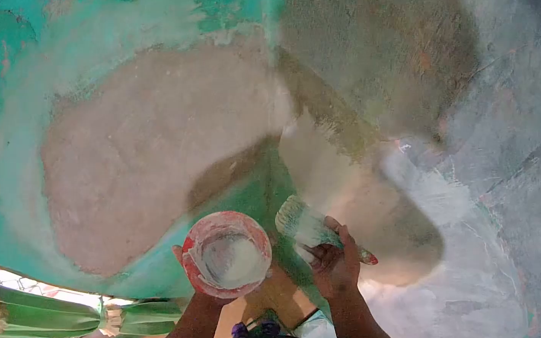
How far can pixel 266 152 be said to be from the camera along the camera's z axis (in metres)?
0.732

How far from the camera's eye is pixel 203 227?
38.8cm

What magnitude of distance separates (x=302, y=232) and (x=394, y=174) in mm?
205

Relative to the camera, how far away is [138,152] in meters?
0.385

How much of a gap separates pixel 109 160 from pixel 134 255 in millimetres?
387

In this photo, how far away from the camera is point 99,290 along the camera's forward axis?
1.861 feet

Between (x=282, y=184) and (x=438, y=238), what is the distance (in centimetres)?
58.3

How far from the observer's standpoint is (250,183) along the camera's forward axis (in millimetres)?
832

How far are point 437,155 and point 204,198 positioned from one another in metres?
0.618

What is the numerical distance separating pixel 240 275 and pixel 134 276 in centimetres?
55.3

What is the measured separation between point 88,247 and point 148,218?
0.184 meters

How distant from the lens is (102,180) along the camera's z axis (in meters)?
0.350

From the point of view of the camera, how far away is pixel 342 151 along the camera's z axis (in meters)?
0.475

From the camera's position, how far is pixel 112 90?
279mm

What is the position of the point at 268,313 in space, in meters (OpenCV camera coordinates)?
(0.012, 1.079, 1.529)

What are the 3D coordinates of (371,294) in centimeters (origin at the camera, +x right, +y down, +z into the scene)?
(37.3, 42.8, 69.2)

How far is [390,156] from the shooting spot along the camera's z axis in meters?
0.374

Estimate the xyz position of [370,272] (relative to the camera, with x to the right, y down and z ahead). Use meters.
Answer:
(0.330, 0.318, 0.651)
